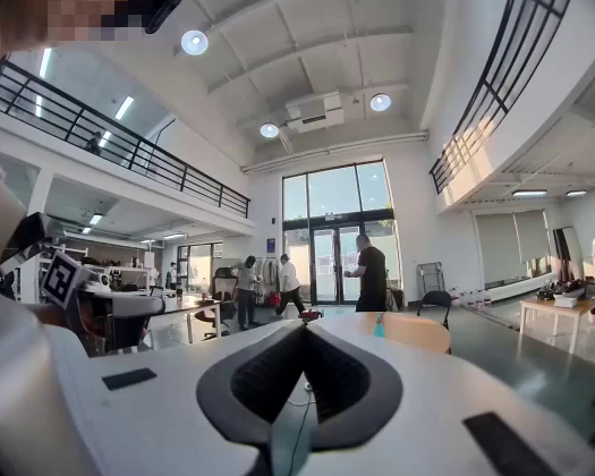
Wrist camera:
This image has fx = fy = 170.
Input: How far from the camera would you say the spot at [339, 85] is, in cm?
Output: 328.4
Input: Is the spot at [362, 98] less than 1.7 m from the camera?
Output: no
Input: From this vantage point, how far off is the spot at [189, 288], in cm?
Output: 605.6
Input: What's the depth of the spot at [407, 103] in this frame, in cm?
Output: 328.0
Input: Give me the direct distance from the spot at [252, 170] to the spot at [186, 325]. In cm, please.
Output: 449.7
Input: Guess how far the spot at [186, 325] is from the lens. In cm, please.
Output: 276.4
